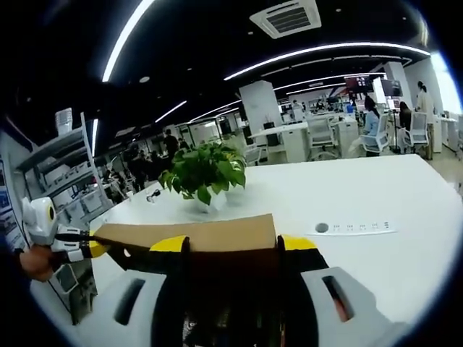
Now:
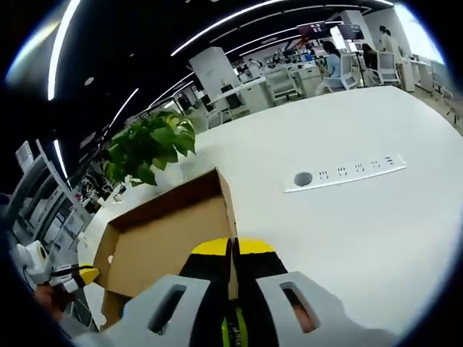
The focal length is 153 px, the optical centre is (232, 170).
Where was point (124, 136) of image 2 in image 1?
[194, 159]
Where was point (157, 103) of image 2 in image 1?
[199, 119]
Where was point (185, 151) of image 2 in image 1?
[235, 183]
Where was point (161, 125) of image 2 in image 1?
[223, 158]
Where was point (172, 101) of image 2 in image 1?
[213, 122]
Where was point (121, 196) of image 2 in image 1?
[155, 199]
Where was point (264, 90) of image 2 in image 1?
[304, 136]
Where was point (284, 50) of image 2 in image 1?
[328, 97]
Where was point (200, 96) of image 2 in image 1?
[241, 125]
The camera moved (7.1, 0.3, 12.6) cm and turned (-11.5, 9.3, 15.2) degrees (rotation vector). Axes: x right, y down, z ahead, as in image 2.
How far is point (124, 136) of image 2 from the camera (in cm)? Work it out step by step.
Match in image 1: (194, 159)
Lens distortion: too large to triangulate
Depth ≈ 35.0 cm
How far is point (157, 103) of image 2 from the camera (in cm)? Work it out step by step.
Match in image 1: (199, 119)
Lens distortion: too large to triangulate
Depth ≈ 497.1 cm
